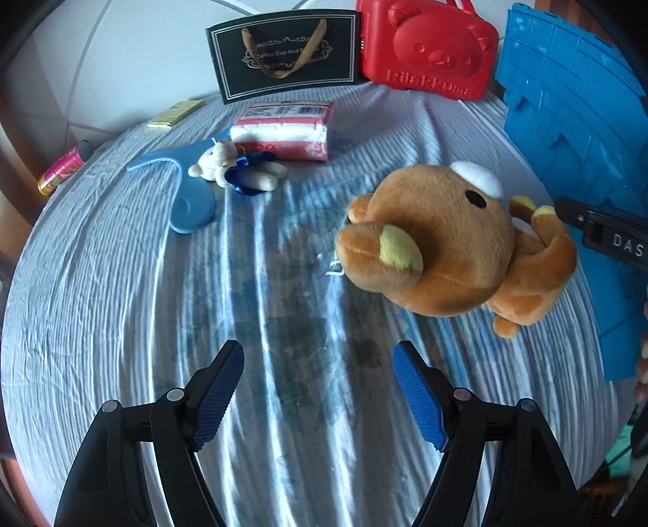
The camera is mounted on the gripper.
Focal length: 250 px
At what distance from the camera does the point at (156, 112) appear, in cm?
=> roughly 41.6 centimetres
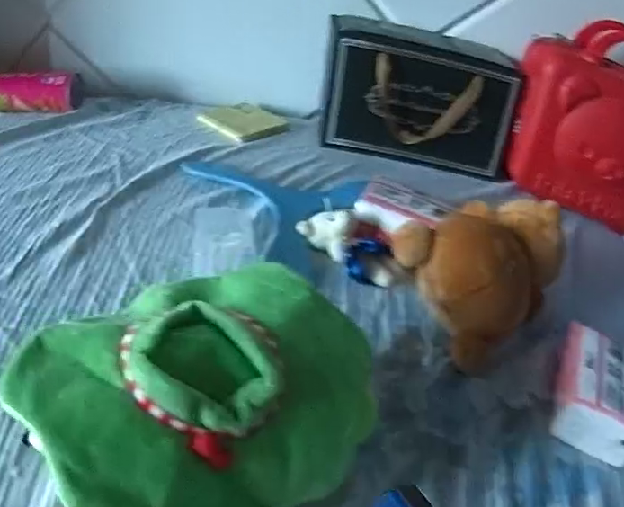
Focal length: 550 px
At what distance from the camera does the point at (287, 126) appear, in cm?
=> roughly 82.3 centimetres
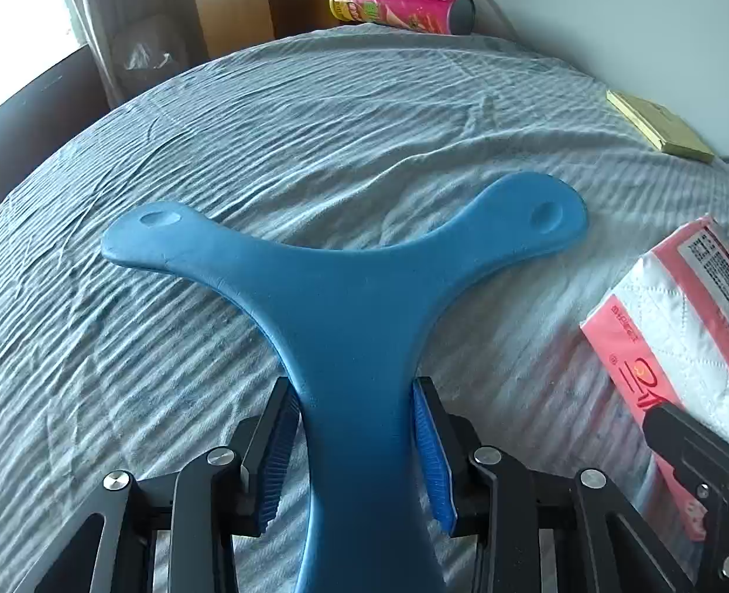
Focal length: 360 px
At what distance from the camera does the point at (625, 153) appear, in cm?
=> roughly 21.3 centimetres
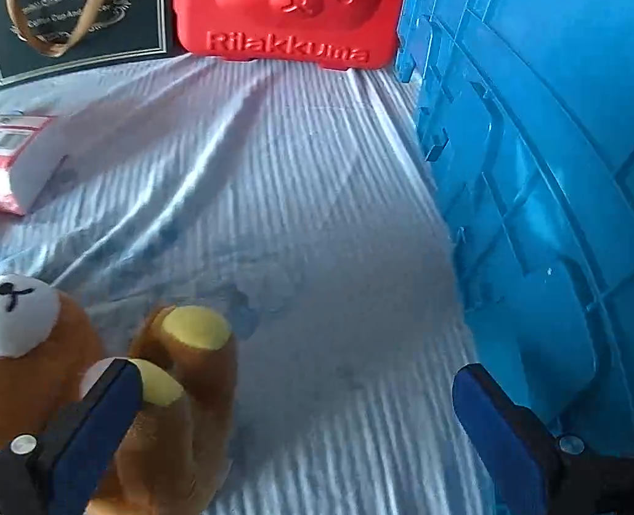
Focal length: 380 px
At what distance from the camera does the point at (437, 121) appear, in cm?
=> roughly 23.5 centimetres
